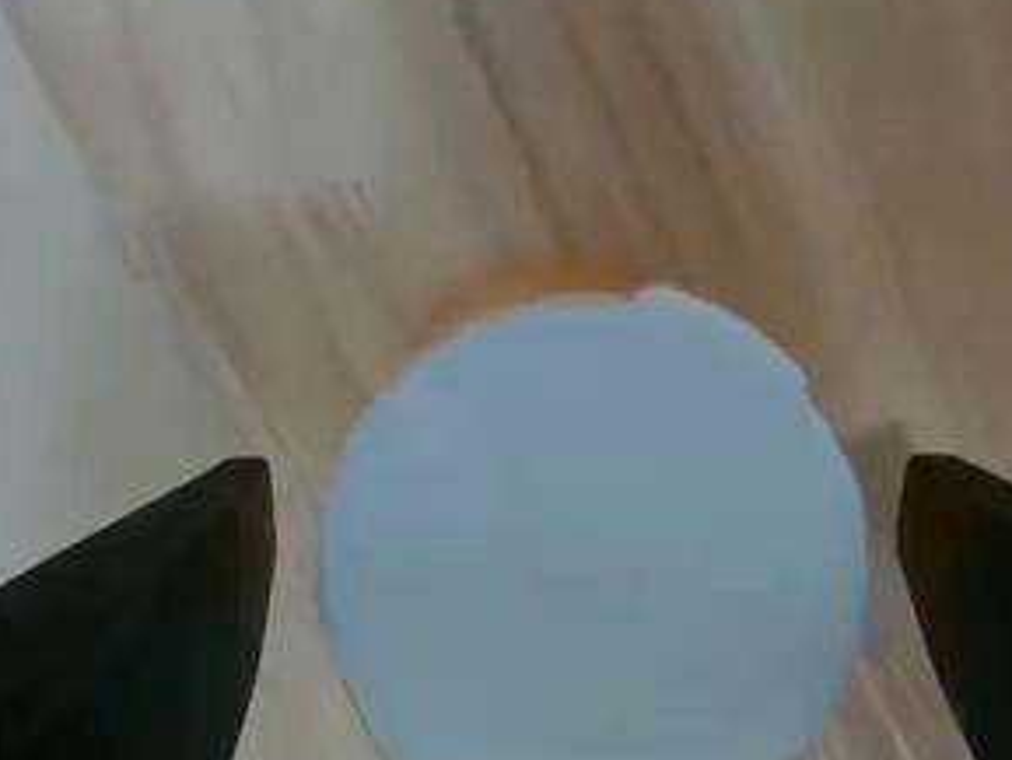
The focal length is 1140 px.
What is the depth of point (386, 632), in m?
0.09
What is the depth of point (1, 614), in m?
0.07
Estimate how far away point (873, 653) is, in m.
0.16
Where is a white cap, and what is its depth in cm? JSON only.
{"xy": [600, 551], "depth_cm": 9.1}
